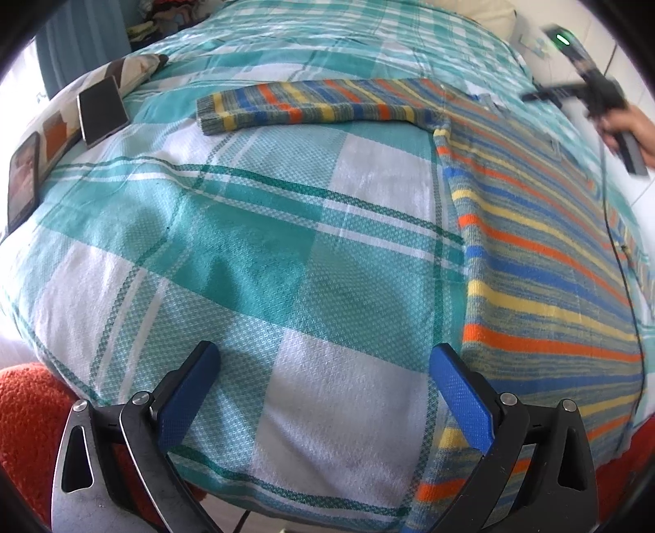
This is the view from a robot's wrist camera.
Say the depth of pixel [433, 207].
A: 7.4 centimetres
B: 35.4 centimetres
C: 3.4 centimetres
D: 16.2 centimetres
D
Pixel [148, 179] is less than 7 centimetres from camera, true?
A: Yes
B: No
B
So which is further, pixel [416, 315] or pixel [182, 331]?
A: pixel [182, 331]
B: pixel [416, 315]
B
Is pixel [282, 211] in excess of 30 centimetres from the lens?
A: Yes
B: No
B
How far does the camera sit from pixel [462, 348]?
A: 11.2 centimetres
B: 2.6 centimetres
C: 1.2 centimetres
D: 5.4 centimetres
A
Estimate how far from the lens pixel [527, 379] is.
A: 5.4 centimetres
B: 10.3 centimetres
B
